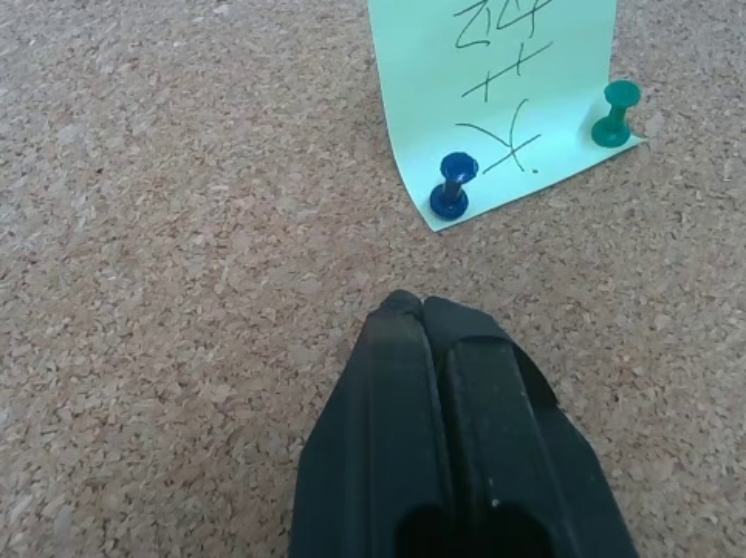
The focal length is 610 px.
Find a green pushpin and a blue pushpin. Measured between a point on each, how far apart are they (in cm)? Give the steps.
Green pushpin: pixel (616, 115), depth: about 12.2 cm
Blue pushpin: pixel (454, 186), depth: about 11.3 cm
Offset across the image: about 3.8 cm
Depth offset = 12.2 - 11.3 = 0.9 cm
Distance = sqrt(offset across the image^2 + depth offset^2) = sqrt(3.8^2 + 0.9^2) = 3.9 cm
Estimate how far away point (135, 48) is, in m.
0.151
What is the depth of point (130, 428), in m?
0.098
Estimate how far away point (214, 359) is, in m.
0.105
